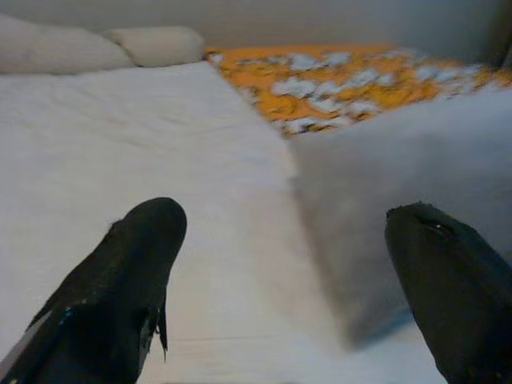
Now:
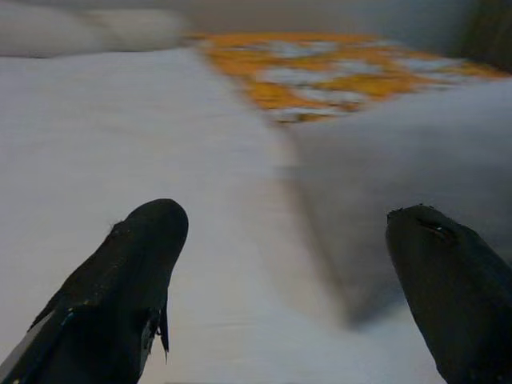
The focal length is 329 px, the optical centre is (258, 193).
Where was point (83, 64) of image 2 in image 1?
[98, 80]
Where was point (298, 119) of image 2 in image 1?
[303, 130]
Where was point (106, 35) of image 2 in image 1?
[121, 52]
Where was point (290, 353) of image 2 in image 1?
[285, 370]
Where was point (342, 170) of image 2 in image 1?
[342, 180]
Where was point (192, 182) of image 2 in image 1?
[196, 194]
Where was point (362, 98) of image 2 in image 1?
[371, 107]
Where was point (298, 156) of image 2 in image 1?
[300, 167]
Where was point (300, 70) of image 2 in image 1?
[309, 81]
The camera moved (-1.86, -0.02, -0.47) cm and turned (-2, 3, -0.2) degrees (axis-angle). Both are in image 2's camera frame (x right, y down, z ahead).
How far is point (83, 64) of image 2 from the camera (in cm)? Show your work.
Match in image 1: (98, 80)
Lens distortion: small
Corrected for the turn = (98, 80) rotated by (2, -3, 0.2) degrees = (74, 63)
Disparity in x = 74 - 83 = -9 px, too small to triangulate
Depth by eye: about 84.7 cm
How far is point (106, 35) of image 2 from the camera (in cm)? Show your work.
Match in image 1: (121, 52)
Lens distortion: small
Corrected for the turn = (121, 52) rotated by (2, -3, 0.2) degrees = (98, 34)
Disparity in x = 98 - 106 = -8 px, too small to triangulate
Depth by eye: about 93.2 cm
